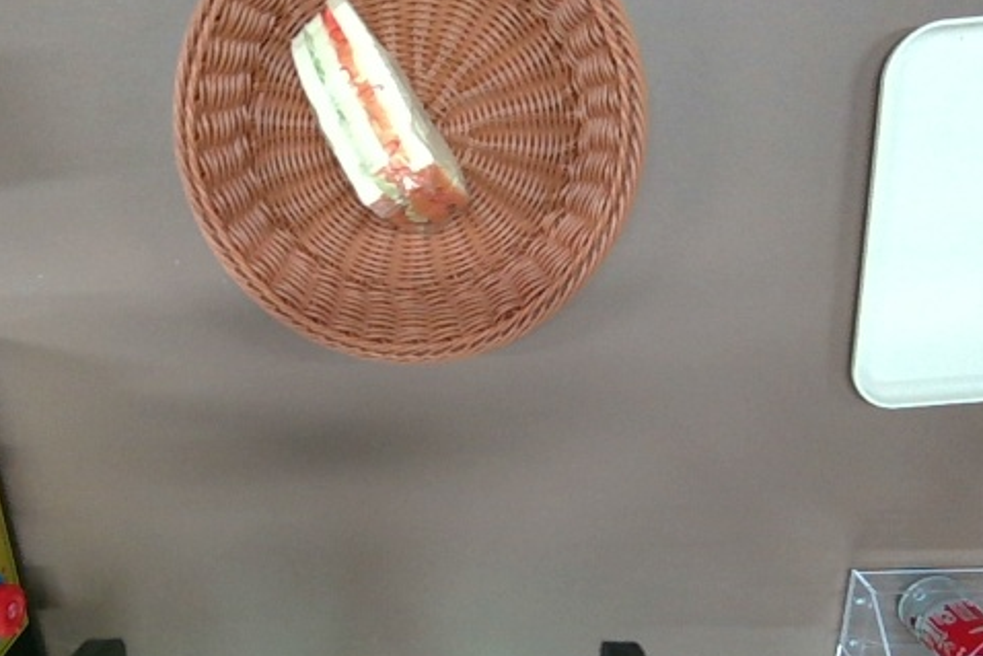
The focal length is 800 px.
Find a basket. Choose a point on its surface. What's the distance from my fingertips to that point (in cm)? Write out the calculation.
Where the fingertips would meet: at (370, 653), depth ≈ 16.3 cm
Basket: at (502, 25), depth ≈ 50.7 cm
Ahead = object depth - fingertip depth = 50.7 - 16.3 = 34.4 cm
Right of the fingertips ≈ 5.9 cm
Down from the fingertips ≈ -29.0 cm
Total distance = √(ahead² + right² + down²) = √(34.4² + 5.9² + (-29.0)²) = 45.4 cm
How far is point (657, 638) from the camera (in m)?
0.686
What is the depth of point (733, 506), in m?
0.640
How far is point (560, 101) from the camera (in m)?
0.523
